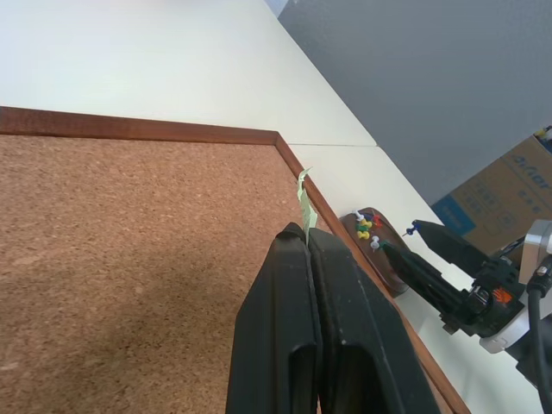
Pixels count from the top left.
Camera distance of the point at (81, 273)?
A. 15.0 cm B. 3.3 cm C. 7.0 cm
A
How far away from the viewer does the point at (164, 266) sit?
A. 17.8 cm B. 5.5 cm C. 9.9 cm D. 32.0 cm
A
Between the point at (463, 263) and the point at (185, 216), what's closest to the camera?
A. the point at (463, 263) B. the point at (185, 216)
B
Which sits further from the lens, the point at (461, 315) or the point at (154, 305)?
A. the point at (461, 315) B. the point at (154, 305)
A
